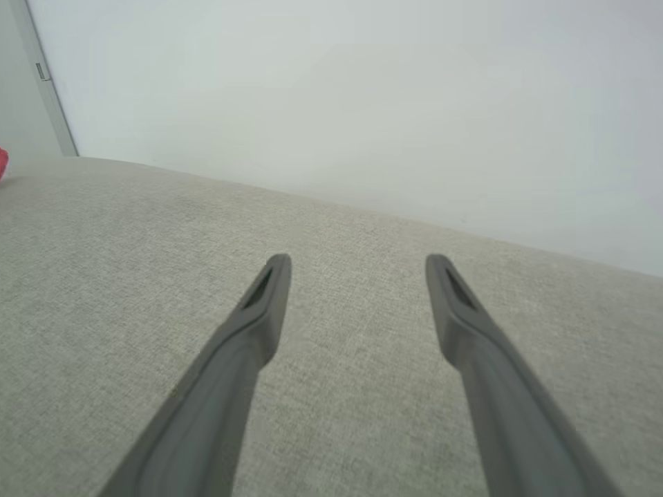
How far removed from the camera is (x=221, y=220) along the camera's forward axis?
12.08 inches

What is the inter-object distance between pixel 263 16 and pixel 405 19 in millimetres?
217

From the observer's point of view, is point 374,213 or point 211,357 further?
point 374,213

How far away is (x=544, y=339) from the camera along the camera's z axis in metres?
0.181

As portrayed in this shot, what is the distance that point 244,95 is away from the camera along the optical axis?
1.859ft

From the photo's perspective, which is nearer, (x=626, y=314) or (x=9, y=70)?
(x=626, y=314)

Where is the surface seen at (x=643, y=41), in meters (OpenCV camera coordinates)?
(0.327, -0.217, 0.314)

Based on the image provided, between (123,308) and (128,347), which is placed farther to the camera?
(123,308)

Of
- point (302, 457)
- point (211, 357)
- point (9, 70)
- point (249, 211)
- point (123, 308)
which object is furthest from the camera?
point (9, 70)

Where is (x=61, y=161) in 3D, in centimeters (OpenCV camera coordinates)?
(-40.0, -12.9, 50.8)

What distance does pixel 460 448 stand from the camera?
131 mm

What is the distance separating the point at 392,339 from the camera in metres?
0.181

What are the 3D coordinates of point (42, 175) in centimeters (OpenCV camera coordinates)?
(-36.2, -9.1, 43.0)

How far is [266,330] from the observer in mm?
84

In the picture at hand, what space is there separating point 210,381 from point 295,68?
20.87 inches

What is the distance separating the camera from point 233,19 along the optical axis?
51.6 centimetres

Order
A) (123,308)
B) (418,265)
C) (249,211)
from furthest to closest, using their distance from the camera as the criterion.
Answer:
1. (249,211)
2. (418,265)
3. (123,308)

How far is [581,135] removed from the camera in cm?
37.6

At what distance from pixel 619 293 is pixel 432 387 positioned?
17.8cm

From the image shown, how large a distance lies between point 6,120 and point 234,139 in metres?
0.546

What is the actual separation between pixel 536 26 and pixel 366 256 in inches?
13.34

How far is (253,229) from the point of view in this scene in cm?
29.3

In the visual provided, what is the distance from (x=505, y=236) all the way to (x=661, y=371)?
0.327 m
